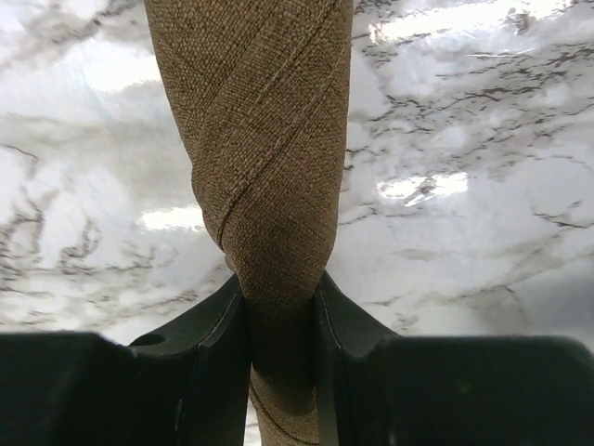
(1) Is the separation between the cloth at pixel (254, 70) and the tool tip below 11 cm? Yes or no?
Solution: Yes.
